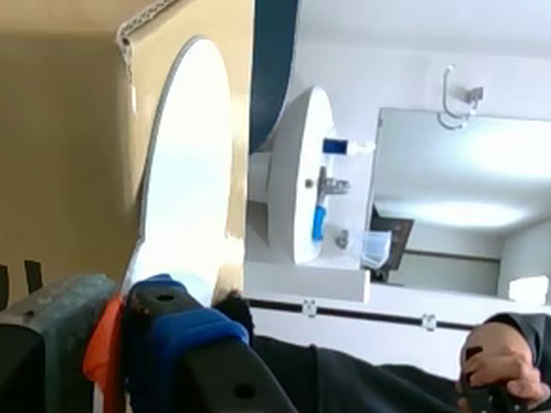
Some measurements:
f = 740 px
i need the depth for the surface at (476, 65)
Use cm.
262.6 cm.

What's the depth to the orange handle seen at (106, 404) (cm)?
10.3 cm.

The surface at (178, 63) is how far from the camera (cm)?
13.2 cm.

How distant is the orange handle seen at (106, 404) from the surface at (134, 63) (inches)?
2.0 in.

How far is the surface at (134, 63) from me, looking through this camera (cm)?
11.1 cm.

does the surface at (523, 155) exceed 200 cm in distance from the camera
Yes.

